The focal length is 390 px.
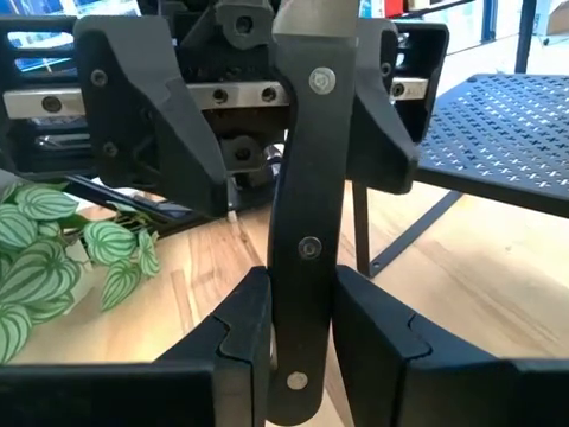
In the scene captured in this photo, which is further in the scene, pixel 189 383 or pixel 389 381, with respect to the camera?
pixel 389 381

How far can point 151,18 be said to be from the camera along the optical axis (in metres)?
0.123

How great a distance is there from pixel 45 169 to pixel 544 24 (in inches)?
191.58

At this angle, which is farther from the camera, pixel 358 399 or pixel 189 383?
pixel 358 399

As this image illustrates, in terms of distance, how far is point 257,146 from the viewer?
0.573 ft

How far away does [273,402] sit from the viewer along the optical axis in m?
0.105

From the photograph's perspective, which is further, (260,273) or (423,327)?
(260,273)

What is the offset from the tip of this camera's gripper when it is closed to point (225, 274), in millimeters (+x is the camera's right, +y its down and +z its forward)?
(-73, 51, 326)

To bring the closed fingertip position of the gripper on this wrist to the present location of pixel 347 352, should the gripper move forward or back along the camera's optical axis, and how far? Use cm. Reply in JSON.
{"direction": "back", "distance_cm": 2.4}

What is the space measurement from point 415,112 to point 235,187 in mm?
404

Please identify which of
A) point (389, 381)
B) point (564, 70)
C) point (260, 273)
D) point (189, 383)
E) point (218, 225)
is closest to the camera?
point (189, 383)

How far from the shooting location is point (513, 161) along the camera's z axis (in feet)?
0.850

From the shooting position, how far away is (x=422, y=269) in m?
0.385

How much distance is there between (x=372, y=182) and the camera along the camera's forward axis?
11.5 centimetres

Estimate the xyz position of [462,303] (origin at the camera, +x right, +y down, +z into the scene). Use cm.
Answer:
(15.6, 7.8, 34.2)

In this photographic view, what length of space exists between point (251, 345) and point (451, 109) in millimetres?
349

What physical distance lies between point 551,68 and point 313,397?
3.900 meters

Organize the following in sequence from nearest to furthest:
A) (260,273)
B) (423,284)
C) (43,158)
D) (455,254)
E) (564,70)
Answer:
(260,273), (43,158), (423,284), (455,254), (564,70)

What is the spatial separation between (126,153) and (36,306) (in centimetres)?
29.5

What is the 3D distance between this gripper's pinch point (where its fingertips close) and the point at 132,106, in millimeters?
83

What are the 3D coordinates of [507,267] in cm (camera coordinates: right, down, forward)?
(20.9, 5.1, 36.8)

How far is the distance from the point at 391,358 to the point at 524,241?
1.303 feet

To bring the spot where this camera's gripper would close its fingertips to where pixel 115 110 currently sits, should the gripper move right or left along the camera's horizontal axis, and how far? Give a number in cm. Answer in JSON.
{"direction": "left", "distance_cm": 6.4}

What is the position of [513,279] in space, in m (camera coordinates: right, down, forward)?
(0.206, 0.059, 0.353)

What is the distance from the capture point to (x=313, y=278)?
3.85 inches

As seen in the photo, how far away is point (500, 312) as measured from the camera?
1.067 feet

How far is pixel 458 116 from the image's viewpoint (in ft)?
1.106
